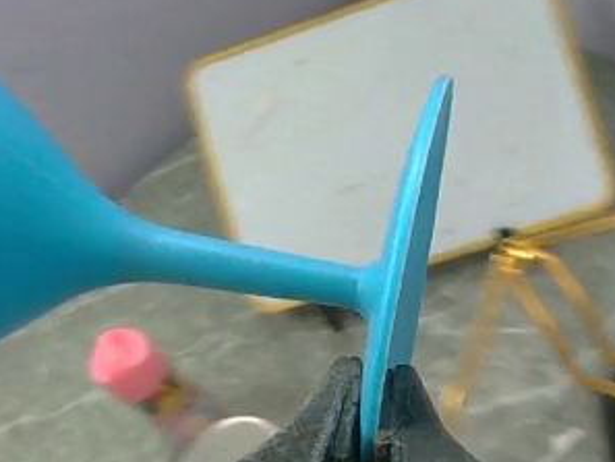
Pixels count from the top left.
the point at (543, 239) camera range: 62 centimetres
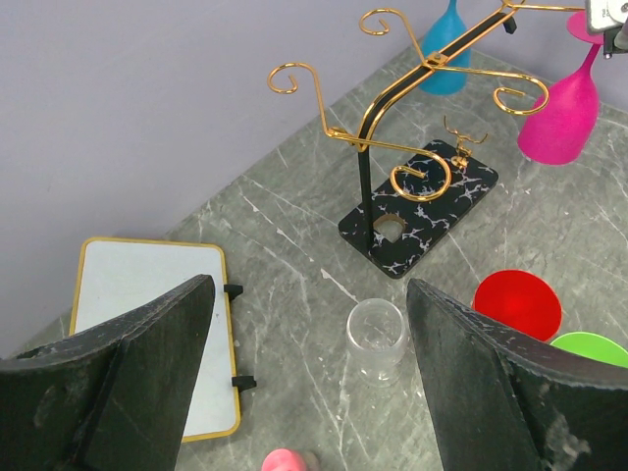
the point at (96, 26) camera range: 46 centimetres
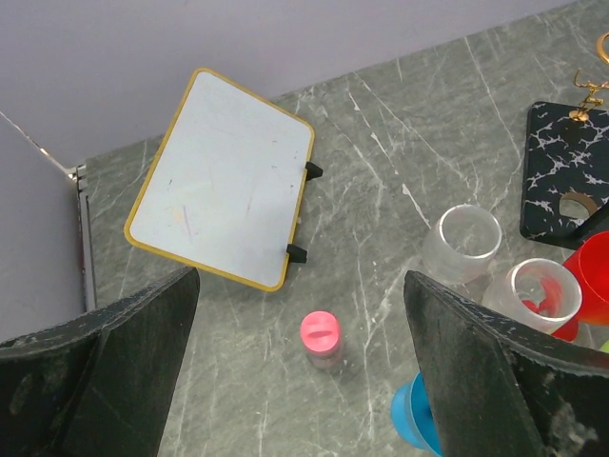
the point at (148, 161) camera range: 66 centimetres
